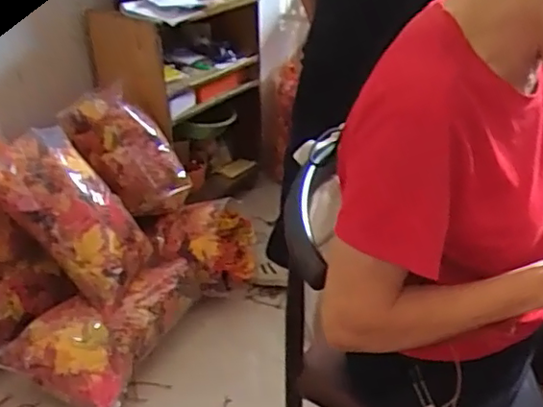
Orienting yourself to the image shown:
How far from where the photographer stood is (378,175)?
635 mm

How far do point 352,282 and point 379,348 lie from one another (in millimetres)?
82

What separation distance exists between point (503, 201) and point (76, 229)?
3.716 feet

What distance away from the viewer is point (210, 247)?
175.4 centimetres

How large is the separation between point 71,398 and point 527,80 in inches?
49.14

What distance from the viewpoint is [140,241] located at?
170.1cm

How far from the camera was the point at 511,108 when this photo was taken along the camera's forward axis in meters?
0.691

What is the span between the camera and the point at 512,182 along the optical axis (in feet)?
2.297

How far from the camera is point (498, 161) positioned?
0.684 m

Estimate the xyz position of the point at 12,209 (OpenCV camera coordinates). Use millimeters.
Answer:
(-668, 16, 1580)

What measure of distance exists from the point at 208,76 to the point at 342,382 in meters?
1.456

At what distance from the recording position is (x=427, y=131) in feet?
1.986

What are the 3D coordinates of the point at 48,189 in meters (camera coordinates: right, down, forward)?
(-0.554, -0.035, 1.520)

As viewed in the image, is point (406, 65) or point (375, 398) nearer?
point (406, 65)

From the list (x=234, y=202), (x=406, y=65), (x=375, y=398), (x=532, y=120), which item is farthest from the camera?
(x=234, y=202)

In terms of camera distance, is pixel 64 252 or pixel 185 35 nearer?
pixel 64 252

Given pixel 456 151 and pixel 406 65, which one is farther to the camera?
pixel 456 151

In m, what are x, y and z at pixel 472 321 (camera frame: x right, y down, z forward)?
(0.232, 0.136, 0.693)

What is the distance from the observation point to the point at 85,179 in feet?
5.235

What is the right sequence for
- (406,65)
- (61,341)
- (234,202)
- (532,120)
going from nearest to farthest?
(406,65) < (532,120) < (61,341) < (234,202)

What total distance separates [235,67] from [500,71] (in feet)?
5.414

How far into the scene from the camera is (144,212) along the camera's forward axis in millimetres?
1846

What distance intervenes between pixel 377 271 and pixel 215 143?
1824 mm
